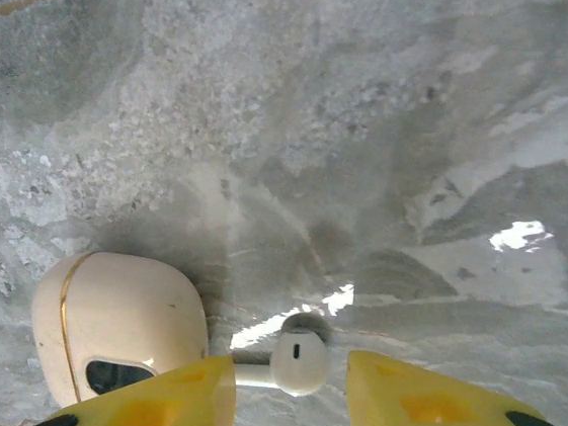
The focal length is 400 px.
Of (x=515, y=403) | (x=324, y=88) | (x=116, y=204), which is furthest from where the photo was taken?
(x=116, y=204)

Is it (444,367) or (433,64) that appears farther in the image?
(444,367)

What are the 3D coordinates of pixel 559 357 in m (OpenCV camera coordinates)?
(0.069, 0.036, 0.096)

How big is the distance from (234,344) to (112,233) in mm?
47

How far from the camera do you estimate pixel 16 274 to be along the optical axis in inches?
4.86

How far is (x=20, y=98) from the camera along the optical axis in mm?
101

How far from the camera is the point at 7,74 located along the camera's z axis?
0.099m

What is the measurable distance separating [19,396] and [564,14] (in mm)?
198

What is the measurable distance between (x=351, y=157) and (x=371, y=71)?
18 millimetres

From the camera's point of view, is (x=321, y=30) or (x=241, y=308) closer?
(x=321, y=30)

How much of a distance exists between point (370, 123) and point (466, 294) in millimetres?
48

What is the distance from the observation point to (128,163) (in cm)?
10.1

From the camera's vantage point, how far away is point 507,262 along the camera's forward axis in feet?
0.296

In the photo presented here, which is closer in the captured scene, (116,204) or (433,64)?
(433,64)

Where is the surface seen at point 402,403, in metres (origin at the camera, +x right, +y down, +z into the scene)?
(0.021, 0.033, 0.068)

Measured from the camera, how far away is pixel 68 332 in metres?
0.096

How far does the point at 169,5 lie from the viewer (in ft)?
0.280

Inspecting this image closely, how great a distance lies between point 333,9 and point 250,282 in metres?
0.068

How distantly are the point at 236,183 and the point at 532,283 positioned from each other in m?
0.074

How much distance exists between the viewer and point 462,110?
8.1 centimetres

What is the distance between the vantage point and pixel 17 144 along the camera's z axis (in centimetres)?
10.6

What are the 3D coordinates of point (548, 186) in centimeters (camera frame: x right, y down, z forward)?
(5.6, -0.6, 8.3)

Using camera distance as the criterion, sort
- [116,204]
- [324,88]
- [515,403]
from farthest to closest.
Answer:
1. [116,204]
2. [324,88]
3. [515,403]
